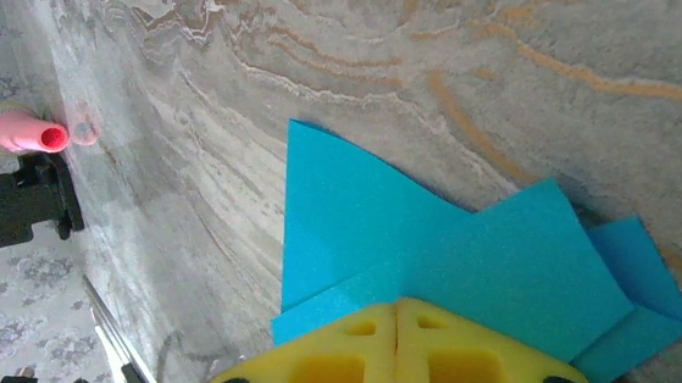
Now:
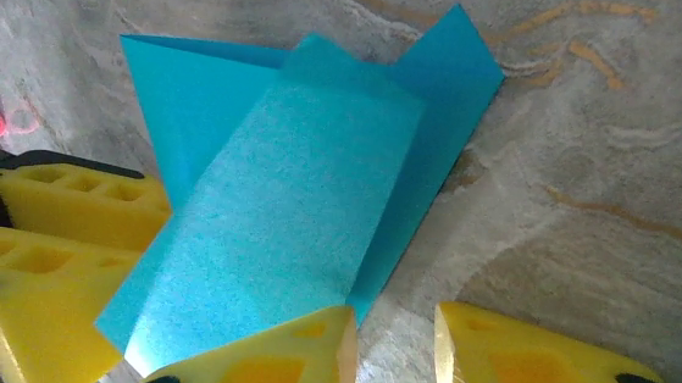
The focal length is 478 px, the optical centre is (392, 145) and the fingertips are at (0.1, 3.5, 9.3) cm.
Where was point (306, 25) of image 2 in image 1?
[408, 159]
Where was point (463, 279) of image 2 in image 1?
out of view
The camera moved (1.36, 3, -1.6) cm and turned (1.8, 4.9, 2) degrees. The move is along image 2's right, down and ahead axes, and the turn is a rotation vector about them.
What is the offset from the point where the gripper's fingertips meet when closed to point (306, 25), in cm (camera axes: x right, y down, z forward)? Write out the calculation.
Same point in image 1: (408, 159)
Lens distortion: small
With the camera's turn undone = (408, 159) rotated by (-1.8, -4.9, -2) degrees = (368, 174)
Disparity in y = 174 - 25 = 149 px
Pixels from centre = 174 - 145 = 29 px
Depth = (focal length * move down - pixels from centre * move ahead) / disparity = (478 * 3 - 29 * (-1.6)) / 149 = (1434 - (-46.4)) / 149 = 1480.4 / 149 = 9.9 cm
Right of the camera = (x - centre x) * depth / focal length = (306 - 392) * 9.9 / 478 = -1.8 cm
Down from the camera = (y - centre y) * depth / focal length = (25 - 145) * 9.9 / 478 = -2.5 cm
From the fingertips = (right, down, depth) - fingertips = (-1.8, -2.5, 9.9) - (0.1, 3.5, 9.3) = (-1.9, -6.0, 0.6) cm
If I closed now, would that point be between the fingertips? no
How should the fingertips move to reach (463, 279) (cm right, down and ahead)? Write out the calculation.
Same point in image 1: out of view, so can't triangulate
Estimated depth: about 8.8 cm
Right of the camera = (x - centre x) * depth / focal length = (463 - 392) * 8.8 / 478 = 1.3 cm
Down from the camera = (y - centre y) * depth / focal length = (279 - 145) * 8.8 / 478 = 2.5 cm
From the fingertips = (right, down, depth) - fingertips = (1.3, 2.5, 8.8) - (0.1, 3.5, 9.3) = (1.2, -1.0, -0.5) cm
If I closed now, would that point be between the fingertips? maybe
